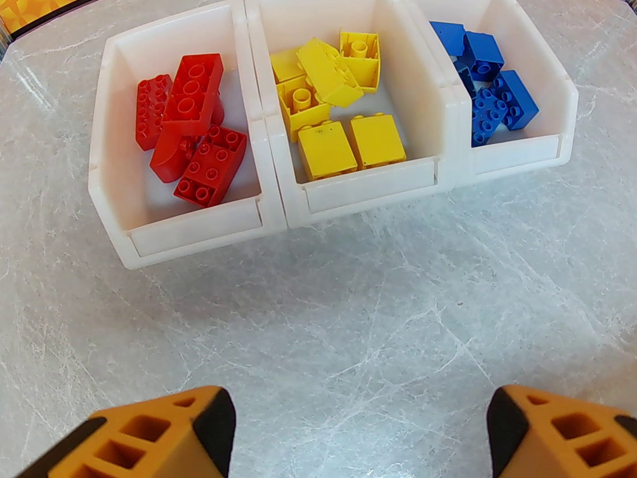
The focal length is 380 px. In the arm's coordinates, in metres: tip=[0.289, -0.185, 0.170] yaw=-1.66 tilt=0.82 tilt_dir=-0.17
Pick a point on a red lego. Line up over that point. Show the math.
Red lego: at (205, 183)
Where the gripper would land: (314, 363)
Error right in the image ≈ -0.081 m
Error up in the image ≈ 0.123 m
Image right, in the arm's axes = (cos(yaw), sin(yaw)) = (cos(-1.66), sin(-1.66)) = (-0.089, -0.996)
Image up, in the arm's axes = (-sin(yaw), cos(yaw)) = (0.996, -0.089)
Move = error right × image right + error up × image up = -0.081 × (-0.089, -0.996) + 0.123 × (0.996, -0.089) = (0.130, 0.070) m
New position = tip + move = (0.289, -0.185) + (0.130, 0.070) = (0.419, -0.115) m
Distance to move = √(0.130² + 0.070²) = 0.148 m
Lined up before the move (within 0.02 m)? 0.148 ≥ 0.02, so no
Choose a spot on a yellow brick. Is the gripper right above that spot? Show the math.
Yellow brick: at (377, 145)
Where the gripper would land: (314, 363)
Error right in the image ≈ 0.042 m
Error up in the image ≈ 0.147 m
Image right, in the arm's axes = (cos(yaw), sin(yaw)) = (cos(-1.66), sin(-1.66)) = (-0.089, -0.996)
Image up, in the arm's axes = (-sin(yaw), cos(yaw)) = (0.996, -0.089)
Move = error right × image right + error up × image up = 0.042 × (-0.089, -0.996) + 0.147 × (0.996, -0.089) = (0.143, -0.055) m
New position = tip + move = (0.289, -0.185) + (0.143, -0.055) = (0.432, -0.240) m
Distance to move = √(0.143² + (-0.055)²) = 0.153 m
Lined up (within 0.02 m)? 0.153 ≥ 0.02, so no
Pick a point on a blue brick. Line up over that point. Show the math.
Blue brick: at (507, 87)
Where the gripper would land: (314, 363)
Error right in the image ≈ 0.162 m
Error up in the image ≈ 0.217 m
Image right, in the arm's axes = (cos(yaw), sin(yaw)) = (cos(-1.66), sin(-1.66)) = (-0.089, -0.996)
Image up, in the arm's axes = (-sin(yaw), cos(yaw)) = (0.996, -0.089)
Move = error right × image right + error up × image up = 0.162 × (-0.089, -0.996) + 0.217 × (0.996, -0.089) = (0.202, -0.181) m
New position = tip + move = (0.289, -0.185) + (0.202, -0.181) = (0.491, -0.366) m
Distance to move = √(0.202² + (-0.181)²) = 0.271 m
Lined up before the move (within 0.02 m)? 0.271 ≥ 0.02, so no
